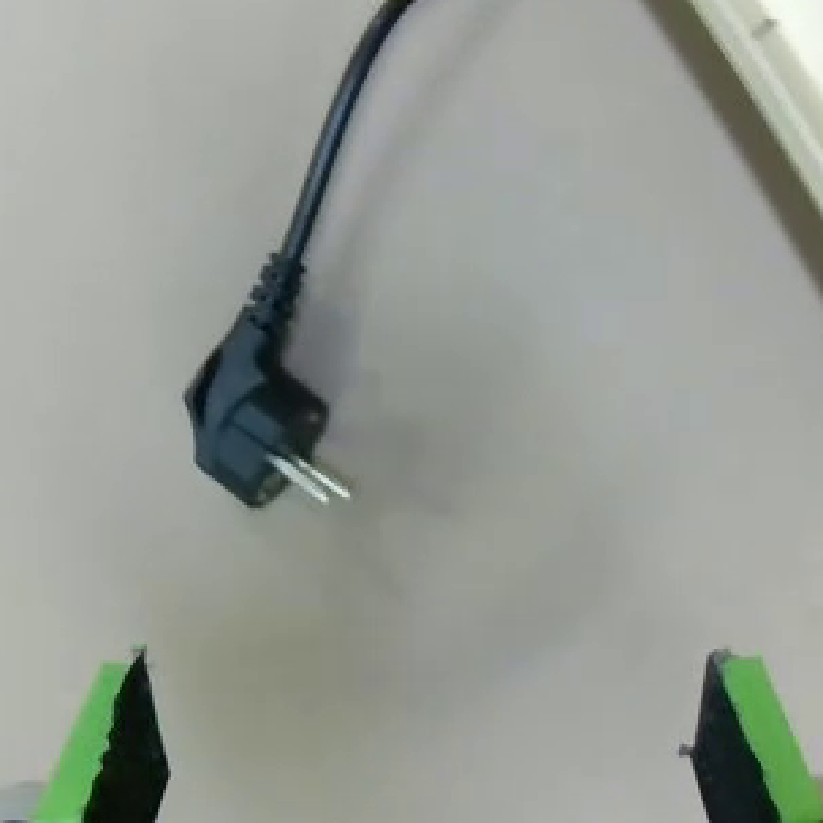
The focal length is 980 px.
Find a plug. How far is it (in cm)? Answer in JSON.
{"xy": [259, 422], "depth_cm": 26.5}
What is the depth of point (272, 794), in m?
0.296
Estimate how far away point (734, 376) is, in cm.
29.5
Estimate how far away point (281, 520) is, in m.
0.295
